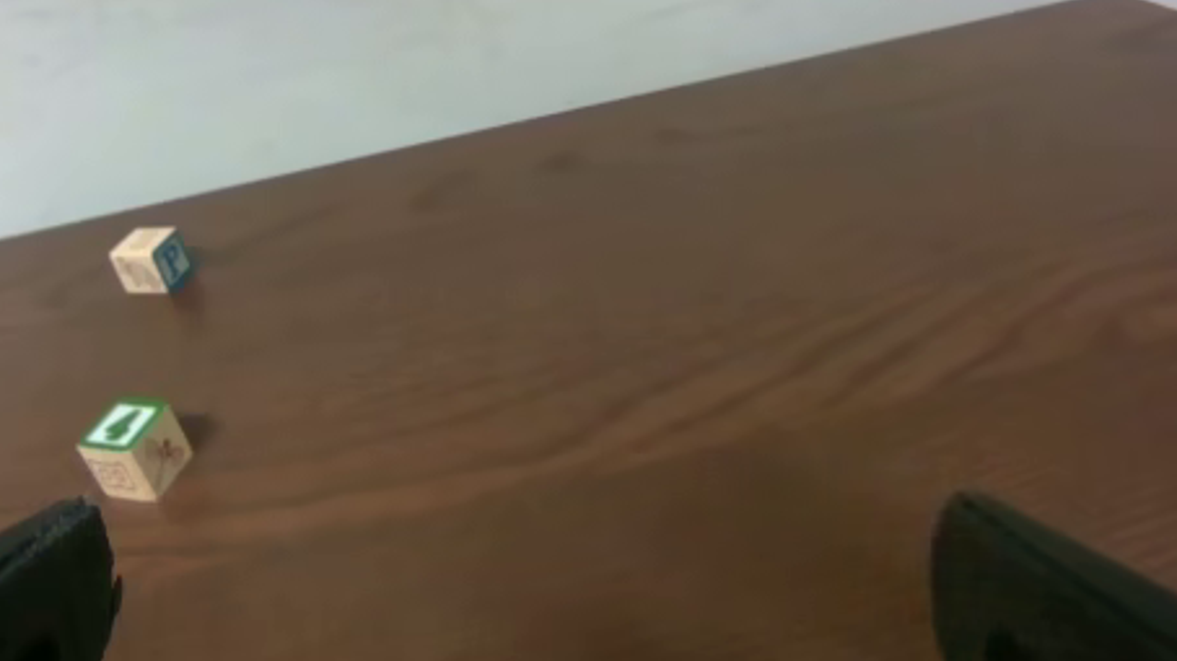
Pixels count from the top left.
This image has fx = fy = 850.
* **viewer distance to the block at 133,449:** 345mm
* **the block at 133,449_width:** 42mm
